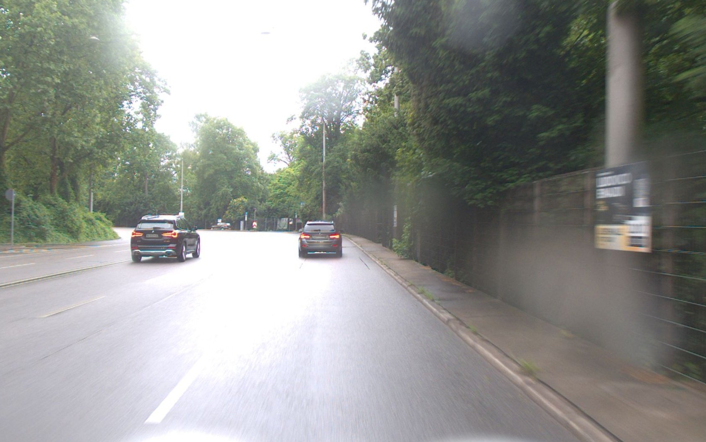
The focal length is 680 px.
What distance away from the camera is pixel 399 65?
523 inches

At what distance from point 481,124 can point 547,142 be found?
1144 millimetres

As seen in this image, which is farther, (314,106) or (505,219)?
(314,106)

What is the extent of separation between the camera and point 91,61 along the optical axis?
45.2 metres

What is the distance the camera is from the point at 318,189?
79.6 metres

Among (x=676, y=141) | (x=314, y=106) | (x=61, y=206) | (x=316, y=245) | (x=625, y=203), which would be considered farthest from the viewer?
(x=314, y=106)

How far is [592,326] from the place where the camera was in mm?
9878

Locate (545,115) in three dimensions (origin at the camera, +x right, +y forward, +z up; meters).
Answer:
(3.08, 10.93, 1.60)

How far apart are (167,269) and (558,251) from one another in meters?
13.7

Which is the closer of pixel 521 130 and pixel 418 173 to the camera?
pixel 521 130

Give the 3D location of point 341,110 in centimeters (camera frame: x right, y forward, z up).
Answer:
(-126, 7664, 1187)

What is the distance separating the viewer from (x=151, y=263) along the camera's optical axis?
77.7 ft

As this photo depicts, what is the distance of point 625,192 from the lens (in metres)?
7.20

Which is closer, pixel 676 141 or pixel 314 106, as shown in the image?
pixel 676 141

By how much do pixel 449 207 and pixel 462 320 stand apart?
27.0ft

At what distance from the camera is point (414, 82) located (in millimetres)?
13237

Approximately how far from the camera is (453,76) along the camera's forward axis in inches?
428

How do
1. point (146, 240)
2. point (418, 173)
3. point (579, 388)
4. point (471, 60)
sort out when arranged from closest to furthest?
point (579, 388) → point (471, 60) → point (418, 173) → point (146, 240)

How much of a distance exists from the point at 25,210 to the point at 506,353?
46.0 meters

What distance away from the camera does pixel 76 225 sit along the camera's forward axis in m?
51.5

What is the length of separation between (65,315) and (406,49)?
7.04 m

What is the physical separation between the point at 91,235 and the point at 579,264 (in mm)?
51165

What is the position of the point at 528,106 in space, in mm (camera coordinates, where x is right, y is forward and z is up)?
(2904, 11296, 1799)
